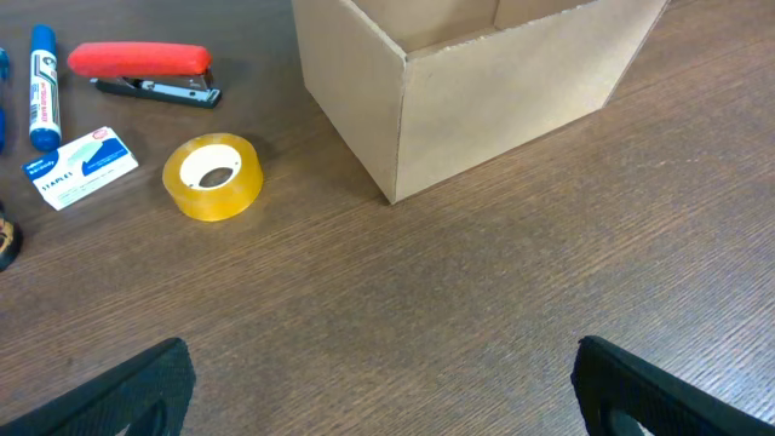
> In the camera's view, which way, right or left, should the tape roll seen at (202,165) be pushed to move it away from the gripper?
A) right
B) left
B) left
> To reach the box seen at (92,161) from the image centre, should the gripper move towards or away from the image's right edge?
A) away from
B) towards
A) away from
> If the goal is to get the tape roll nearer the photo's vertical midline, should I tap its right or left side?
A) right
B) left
B) left
